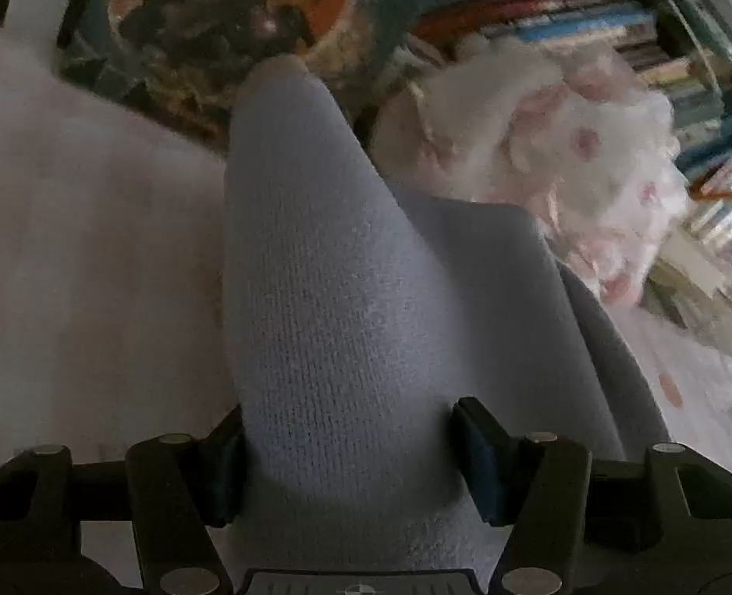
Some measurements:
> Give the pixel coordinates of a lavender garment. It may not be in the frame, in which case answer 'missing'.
(330, 311)
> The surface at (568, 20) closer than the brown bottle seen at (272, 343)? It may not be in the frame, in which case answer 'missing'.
missing
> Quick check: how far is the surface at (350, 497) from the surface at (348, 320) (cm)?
Around 4.0 centimeters.
